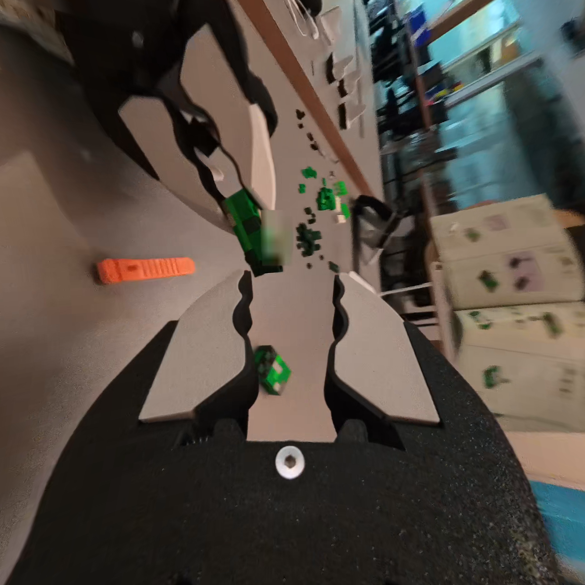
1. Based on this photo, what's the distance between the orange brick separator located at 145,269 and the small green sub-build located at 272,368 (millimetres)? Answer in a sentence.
A string stretched from the orange brick separator located at 145,269 to the small green sub-build located at 272,368 would measure 157 millimeters.
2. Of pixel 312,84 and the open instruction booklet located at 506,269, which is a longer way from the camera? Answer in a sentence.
Of the two, pixel 312,84 and the open instruction booklet located at 506,269, the farther is pixel 312,84.
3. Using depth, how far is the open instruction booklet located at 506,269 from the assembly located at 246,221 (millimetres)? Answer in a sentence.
distance from the open instruction booklet located at 506,269 to the assembly located at 246,221 is roughly 462 millimeters
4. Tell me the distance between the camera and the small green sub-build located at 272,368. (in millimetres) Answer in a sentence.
The photo places the small green sub-build located at 272,368 at a depth of 267 millimeters.
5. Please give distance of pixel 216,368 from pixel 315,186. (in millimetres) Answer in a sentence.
Measured point to point, pixel 216,368 and pixel 315,186 are 466 millimeters apart.
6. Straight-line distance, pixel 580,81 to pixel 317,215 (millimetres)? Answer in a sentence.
Going straight from pixel 580,81 to pixel 317,215 covers 5702 millimeters.
